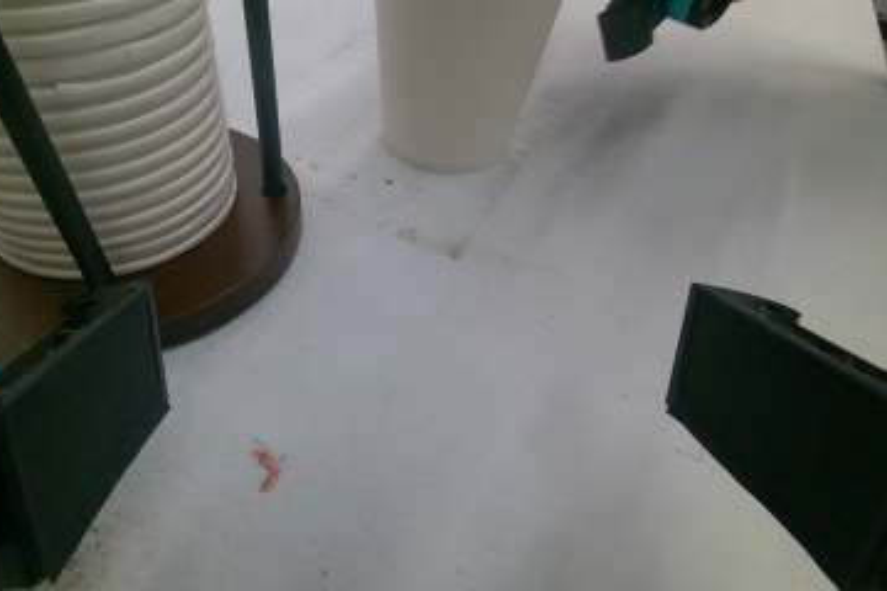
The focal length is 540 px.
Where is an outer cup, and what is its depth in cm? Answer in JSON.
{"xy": [459, 45], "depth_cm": 17.2}
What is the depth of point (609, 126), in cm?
24.3
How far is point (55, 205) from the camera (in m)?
0.111
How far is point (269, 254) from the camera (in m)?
0.160
